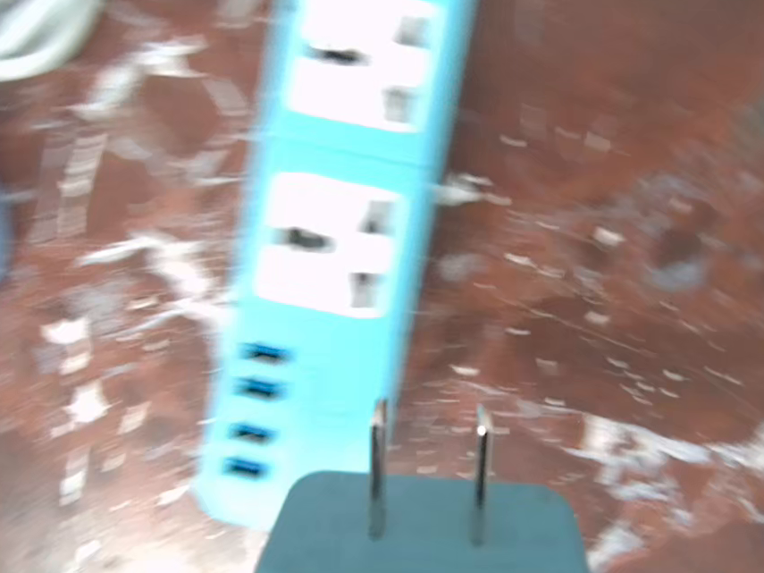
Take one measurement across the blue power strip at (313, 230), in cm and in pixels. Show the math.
True size ≈ 5.2 cm
Endpoints: (243, 218), (424, 251)
Size in the image = sqrt((424 - 243)^2 + (251 - 218)^2) = 184 px
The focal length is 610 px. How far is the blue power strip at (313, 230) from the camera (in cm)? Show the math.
Distance from the camera = focal length * true size / size in the image = 610 * 5.2 / 184 = 17.2 cm
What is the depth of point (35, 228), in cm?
20.7
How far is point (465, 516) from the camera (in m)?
0.082
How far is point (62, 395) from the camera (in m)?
0.209
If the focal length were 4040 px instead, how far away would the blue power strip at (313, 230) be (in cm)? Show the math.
Distance from the camera = focal length * true size / size in the image = 4040 * 5.2 / 184 = 114.2 cm
